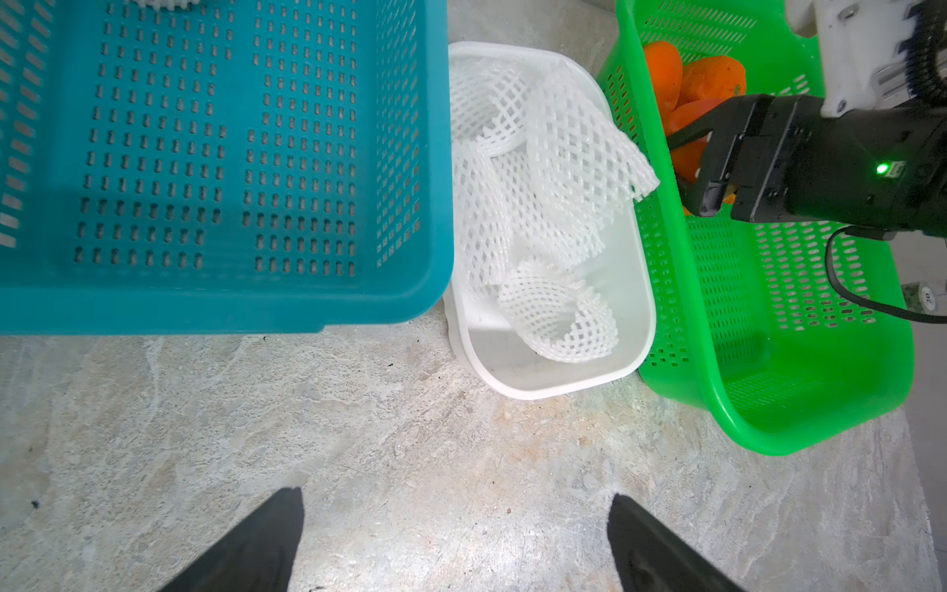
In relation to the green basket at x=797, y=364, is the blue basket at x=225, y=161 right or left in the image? Left.
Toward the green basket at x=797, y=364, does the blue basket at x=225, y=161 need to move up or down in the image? Down.
